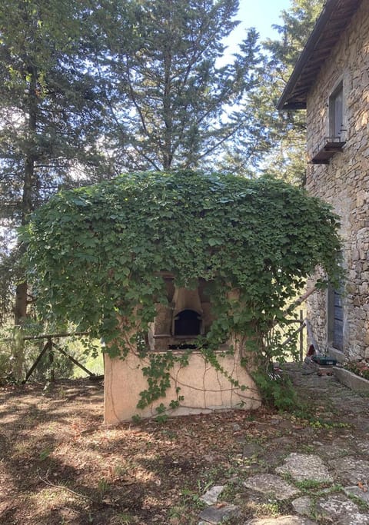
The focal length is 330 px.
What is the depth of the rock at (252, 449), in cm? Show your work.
Edge pixels: (242, 450), (262, 450)
Real size ≈ 20.2 cm
Size in the image = 262 - 242 = 20 px
Depth = focal length * real size / size in the image = 330 * 20.2 / 20 = 333.3 cm
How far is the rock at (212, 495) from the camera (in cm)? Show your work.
Edge pixels: (223, 485), (207, 505)
Real size ≈ 19.7 cm
Size in the image = sqrt((223 - 207)^2 + (505 - 485)^2) = 26 px
Depth = focal length * real size / size in the image = 330 * 19.7 / 26 = 250.0 cm
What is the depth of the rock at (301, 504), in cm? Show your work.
Edge pixels: (291, 503), (312, 503)
Real size ≈ 15.2 cm
Size in the image = 312 - 291 = 21 px
Depth = focal length * real size / size in the image = 330 * 15.2 / 21 = 238.9 cm
